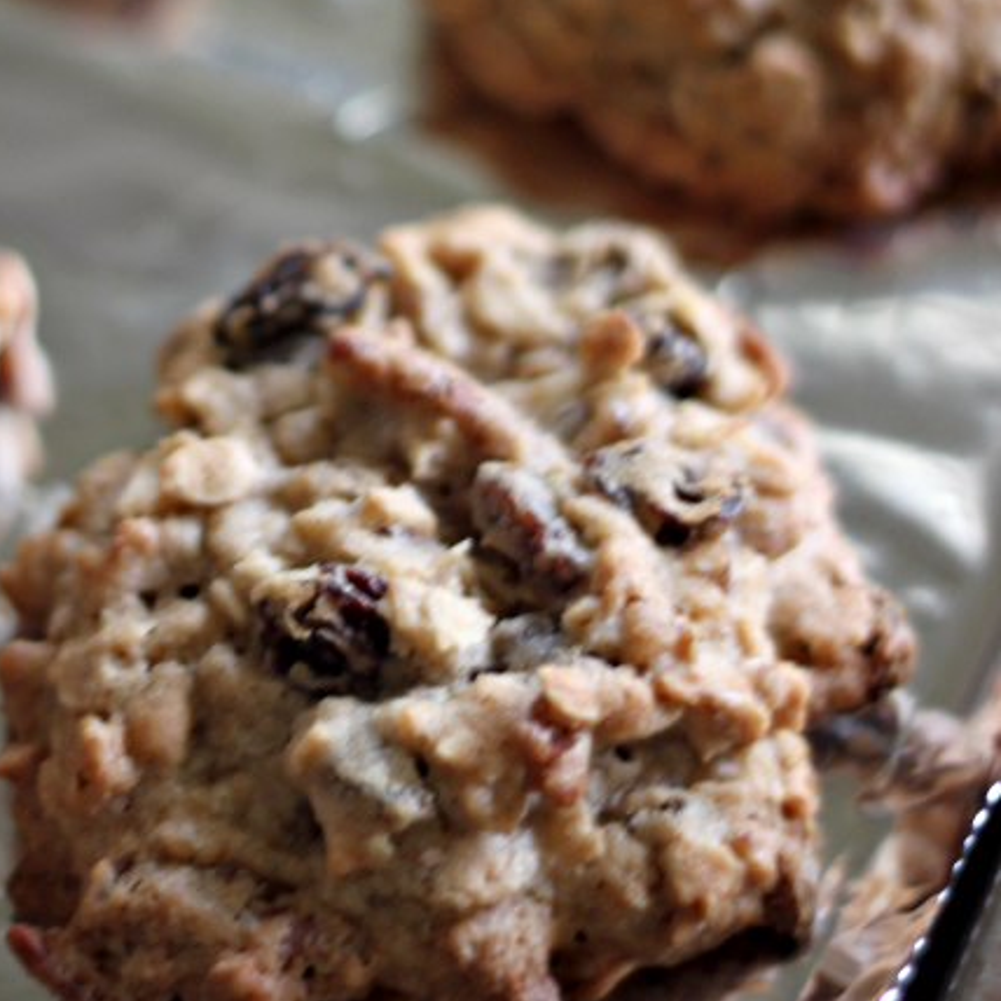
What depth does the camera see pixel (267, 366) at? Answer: 24 centimetres
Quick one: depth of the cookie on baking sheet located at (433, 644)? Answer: 22 centimetres
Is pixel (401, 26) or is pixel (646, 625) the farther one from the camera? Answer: pixel (401, 26)
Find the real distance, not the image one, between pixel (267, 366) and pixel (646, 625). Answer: 4 centimetres
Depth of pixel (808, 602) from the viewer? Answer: 23 centimetres
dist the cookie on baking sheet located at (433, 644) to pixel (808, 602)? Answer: 3 centimetres
